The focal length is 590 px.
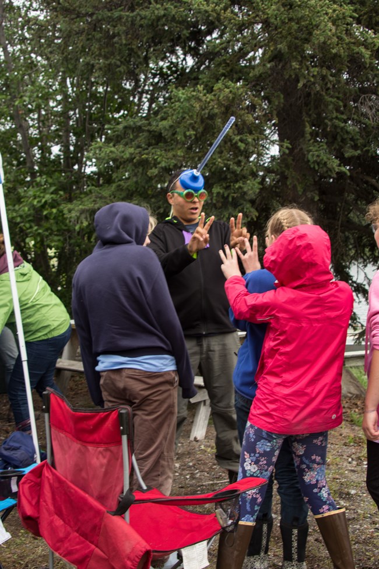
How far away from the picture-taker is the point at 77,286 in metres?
2.94

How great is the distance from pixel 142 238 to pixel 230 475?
5.97 ft

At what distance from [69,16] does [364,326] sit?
5448 mm

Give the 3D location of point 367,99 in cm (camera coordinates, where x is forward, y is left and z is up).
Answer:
(637, -191, 198)

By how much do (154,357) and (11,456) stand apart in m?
1.36

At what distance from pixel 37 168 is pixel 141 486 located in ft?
21.5

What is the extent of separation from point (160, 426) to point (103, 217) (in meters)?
1.06

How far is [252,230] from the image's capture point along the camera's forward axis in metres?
7.17

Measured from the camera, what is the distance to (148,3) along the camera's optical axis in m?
6.50

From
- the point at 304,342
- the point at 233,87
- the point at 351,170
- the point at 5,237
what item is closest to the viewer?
the point at 304,342

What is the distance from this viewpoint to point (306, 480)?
269cm

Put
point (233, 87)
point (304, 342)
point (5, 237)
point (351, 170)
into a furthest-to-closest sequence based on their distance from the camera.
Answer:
point (351, 170)
point (233, 87)
point (5, 237)
point (304, 342)

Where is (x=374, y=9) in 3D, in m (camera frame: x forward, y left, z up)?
(6.20, -1.93, 2.87)

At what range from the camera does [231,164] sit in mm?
5902

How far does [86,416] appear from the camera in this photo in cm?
226

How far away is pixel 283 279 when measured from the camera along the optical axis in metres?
2.67

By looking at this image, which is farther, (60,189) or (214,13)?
(60,189)

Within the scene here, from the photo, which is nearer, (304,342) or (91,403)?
(304,342)

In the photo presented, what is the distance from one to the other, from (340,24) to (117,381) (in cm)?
441

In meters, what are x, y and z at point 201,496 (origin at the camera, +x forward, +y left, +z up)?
(2.25, -0.05, -0.80)

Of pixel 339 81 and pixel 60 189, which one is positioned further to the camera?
pixel 60 189

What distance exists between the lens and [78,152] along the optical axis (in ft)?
27.7

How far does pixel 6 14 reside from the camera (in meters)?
8.23
